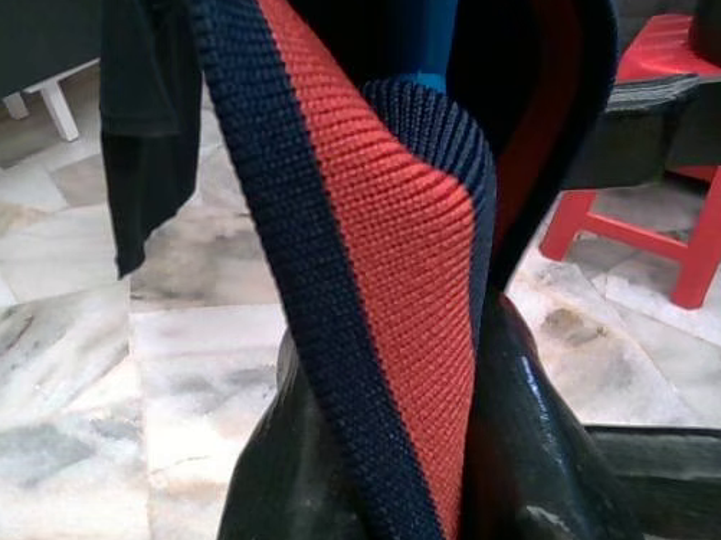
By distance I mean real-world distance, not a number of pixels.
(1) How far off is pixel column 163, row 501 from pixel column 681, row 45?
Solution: About 1189 millimetres apart.
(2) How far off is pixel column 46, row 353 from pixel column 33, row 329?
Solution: About 81 millimetres apart.
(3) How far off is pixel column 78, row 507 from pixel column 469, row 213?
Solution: About 1021 millimetres apart.
